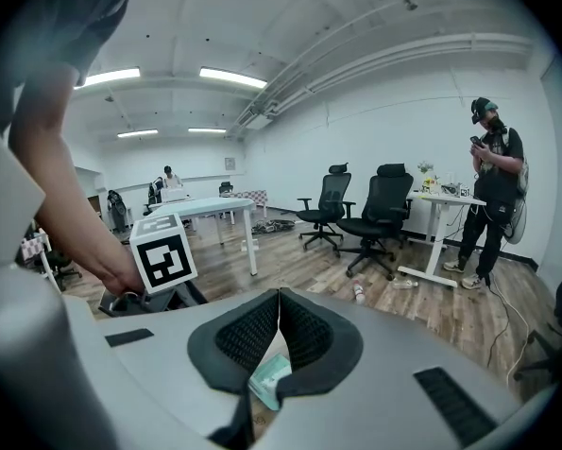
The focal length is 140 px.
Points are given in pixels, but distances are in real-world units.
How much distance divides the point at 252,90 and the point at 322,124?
1912 mm

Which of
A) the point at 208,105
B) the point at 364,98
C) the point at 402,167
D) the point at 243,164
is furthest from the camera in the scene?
the point at 243,164

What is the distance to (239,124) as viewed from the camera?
12.233 feet

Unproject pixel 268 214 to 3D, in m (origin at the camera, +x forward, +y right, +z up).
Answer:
(4.100, -0.355, 0.313)

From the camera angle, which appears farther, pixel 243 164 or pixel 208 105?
pixel 243 164

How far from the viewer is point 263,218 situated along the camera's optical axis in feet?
11.640

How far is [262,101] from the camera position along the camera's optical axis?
2985 mm

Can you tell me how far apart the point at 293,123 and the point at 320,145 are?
1134 mm

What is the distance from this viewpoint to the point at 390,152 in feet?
5.822

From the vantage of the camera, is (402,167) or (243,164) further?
(243,164)

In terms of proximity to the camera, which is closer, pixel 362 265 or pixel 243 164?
pixel 362 265

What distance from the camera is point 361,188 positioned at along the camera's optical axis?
2344mm

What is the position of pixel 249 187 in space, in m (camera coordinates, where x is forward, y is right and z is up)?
(5.743, -1.296, 1.546)

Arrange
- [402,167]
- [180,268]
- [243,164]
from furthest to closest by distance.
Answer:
[243,164] > [402,167] > [180,268]

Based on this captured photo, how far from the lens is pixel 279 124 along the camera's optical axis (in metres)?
3.601

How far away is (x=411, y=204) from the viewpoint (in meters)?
1.711

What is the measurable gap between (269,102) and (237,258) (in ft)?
11.697

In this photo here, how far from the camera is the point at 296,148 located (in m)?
3.342

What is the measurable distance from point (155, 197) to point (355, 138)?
5.448 metres

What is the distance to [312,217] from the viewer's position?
1.734 m

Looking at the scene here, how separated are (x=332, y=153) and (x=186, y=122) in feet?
14.452

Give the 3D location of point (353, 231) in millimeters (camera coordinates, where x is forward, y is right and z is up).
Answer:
(1161, 628, -57)

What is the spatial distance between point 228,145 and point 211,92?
257.9 cm
